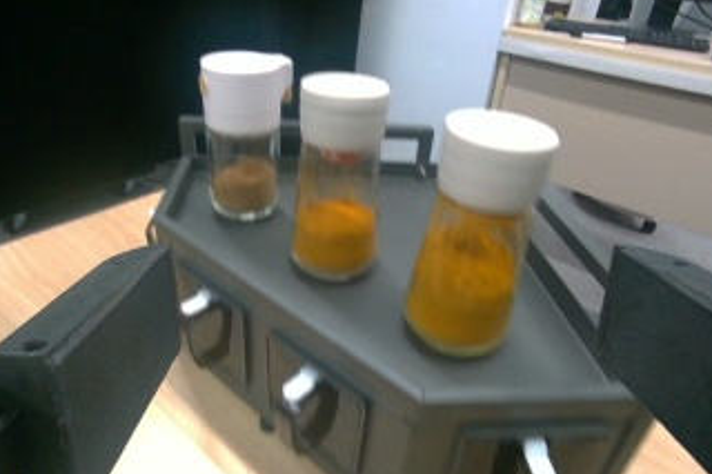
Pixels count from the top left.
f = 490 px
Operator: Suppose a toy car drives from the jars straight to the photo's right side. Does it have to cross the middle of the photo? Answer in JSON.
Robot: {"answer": "no"}
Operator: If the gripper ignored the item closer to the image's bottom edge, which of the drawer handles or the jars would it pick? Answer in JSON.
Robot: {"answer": "the jars"}
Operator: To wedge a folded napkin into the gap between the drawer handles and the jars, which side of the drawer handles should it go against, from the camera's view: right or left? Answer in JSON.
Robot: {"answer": "right"}
